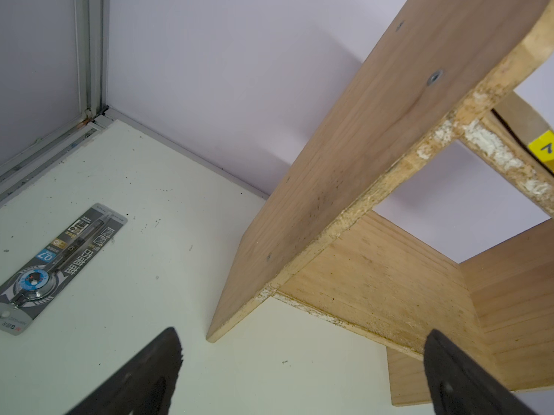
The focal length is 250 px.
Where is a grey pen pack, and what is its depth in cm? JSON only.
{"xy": [9, 310], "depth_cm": 29.6}
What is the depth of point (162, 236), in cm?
44.4
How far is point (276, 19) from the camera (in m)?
0.413
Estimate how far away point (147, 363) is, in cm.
7.5
